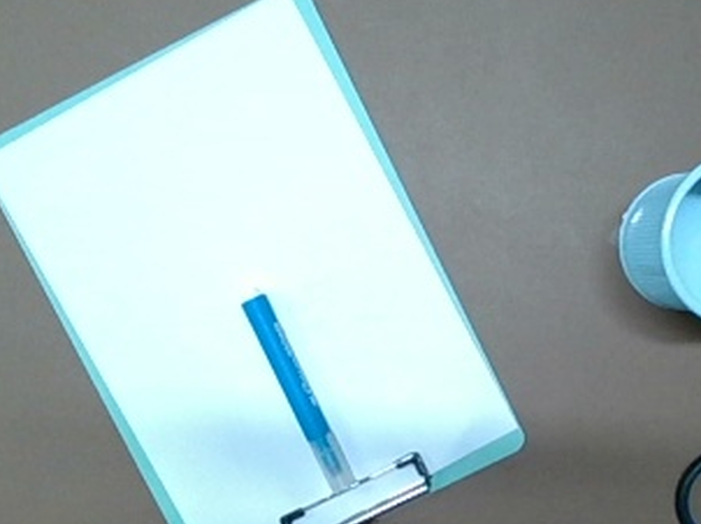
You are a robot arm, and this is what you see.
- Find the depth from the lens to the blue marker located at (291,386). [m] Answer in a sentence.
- The image puts the blue marker located at (291,386) at a depth of 0.531 m.
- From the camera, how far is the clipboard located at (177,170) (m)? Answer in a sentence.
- From the viewpoint of this photo, the clipboard located at (177,170) is 0.555 m away.
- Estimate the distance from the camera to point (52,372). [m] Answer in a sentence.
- In this image, the depth of point (52,372) is roughly 0.557 m.
